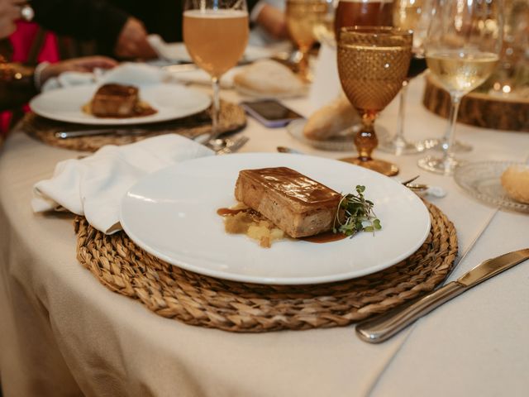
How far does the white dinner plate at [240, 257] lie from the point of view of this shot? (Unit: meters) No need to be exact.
0.68 m
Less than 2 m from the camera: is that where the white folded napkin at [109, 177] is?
yes
